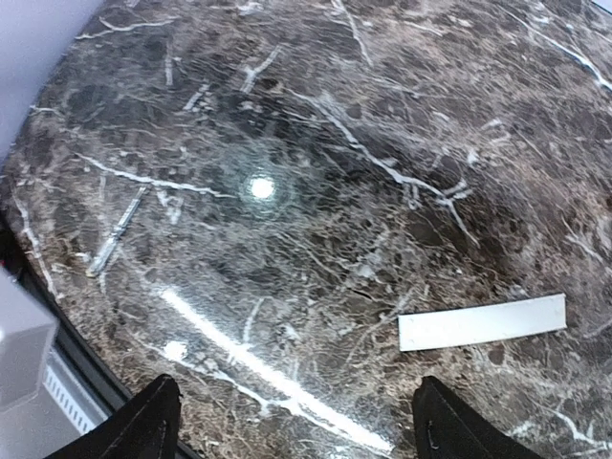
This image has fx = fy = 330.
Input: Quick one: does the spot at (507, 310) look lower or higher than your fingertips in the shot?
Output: higher
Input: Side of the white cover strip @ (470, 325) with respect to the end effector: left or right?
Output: right
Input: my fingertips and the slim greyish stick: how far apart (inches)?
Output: 13 in
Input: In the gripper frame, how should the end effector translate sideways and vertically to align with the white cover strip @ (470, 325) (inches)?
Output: right by 5 in, then down by 3 in
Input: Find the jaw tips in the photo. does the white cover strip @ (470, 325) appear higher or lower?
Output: higher
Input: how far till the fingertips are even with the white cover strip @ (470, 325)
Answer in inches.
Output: 4 in
